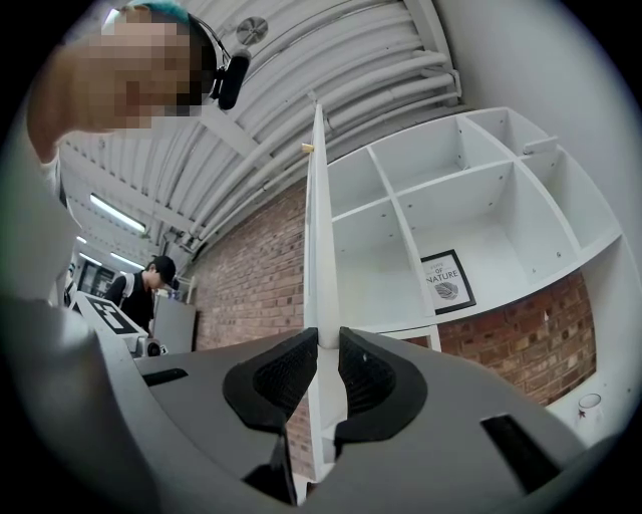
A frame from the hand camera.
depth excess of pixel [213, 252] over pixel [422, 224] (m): 1.54
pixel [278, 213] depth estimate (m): 1.29
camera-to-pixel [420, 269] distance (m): 0.28
